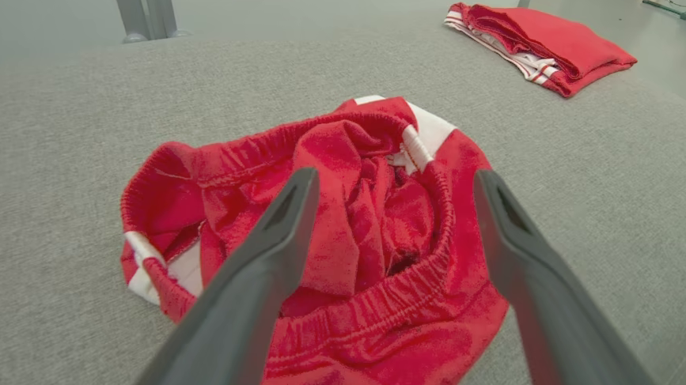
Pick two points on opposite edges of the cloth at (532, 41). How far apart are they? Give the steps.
Real span ≈ 20.8 cm
Endpoints: (452, 5), (605, 75)
Apparent span = √((605 - 452)² + (75 - 5)²) = 168 px
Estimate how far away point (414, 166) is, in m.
0.191
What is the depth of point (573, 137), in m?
0.353
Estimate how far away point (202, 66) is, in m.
0.344
